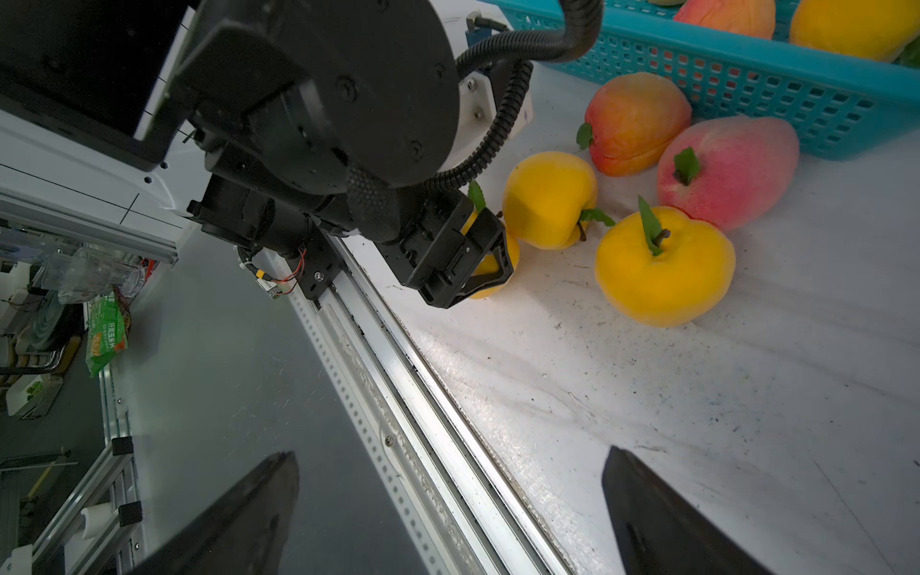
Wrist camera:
What planar move lines the claw up with the pink-orange peach seen at (745,150), no forward motion in cm? Number only. Use signs: + is right and up.
17.7, 7.0

What planar move lines the claw up with the turquoise basket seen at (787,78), no forward motion in cm? Number only. Use signs: + is right and up.
19.1, 10.5

How far past the fingertips, in the pointing direction, is the turquoise basket in cm? Number only.
15.2

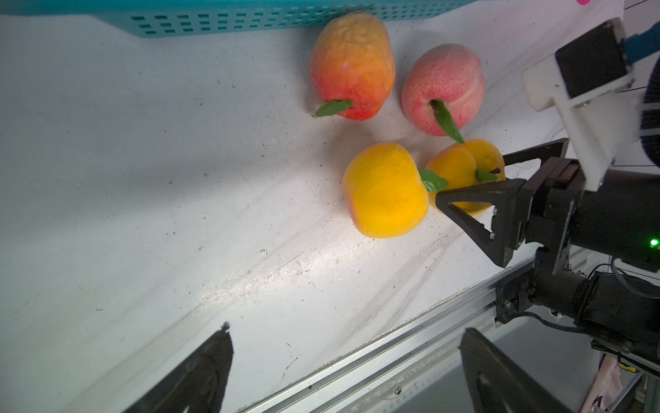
What planar move lines the claw up with the turquoise basket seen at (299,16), no forward motion in cm? Number only. Count right and up as positive.
-2.9, 12.7

What planar move lines the claw up with the reddish peach seen at (445,76), no forward motion in cm? Number only. Positive means right and up.
8.8, 9.2

How far past the fingertips, in the pointing direction, is the turquoise basket in cm? Number only.
14.5

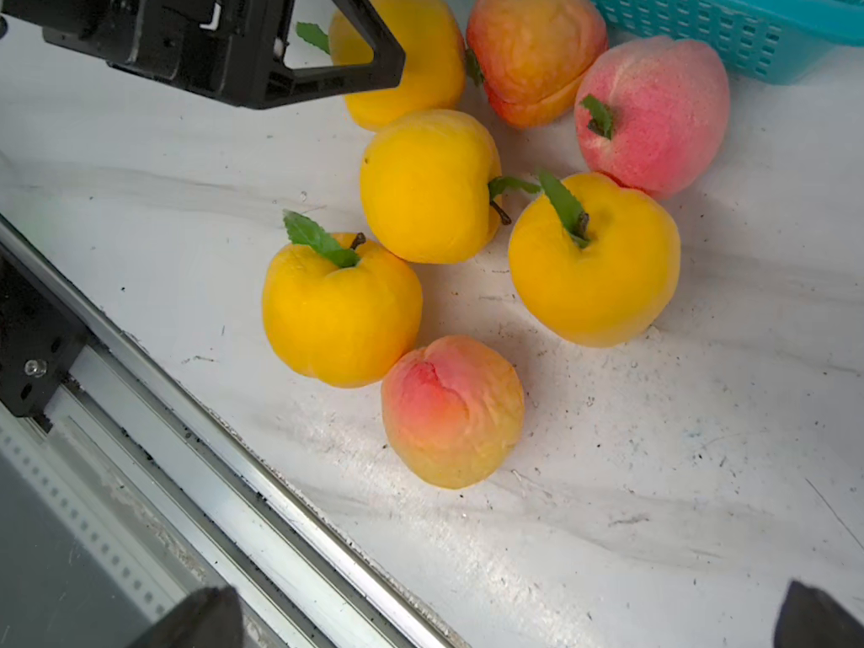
What planar move lines the claw up with the pink-orange peach seen at (537,29), no forward motion in cm? Number only. Count right and up as positive.
1.2, 7.4

How far past the fingertips, in the pointing direction, is the pink-orange peach seen at (537,29) in cm? Number only.
24.0

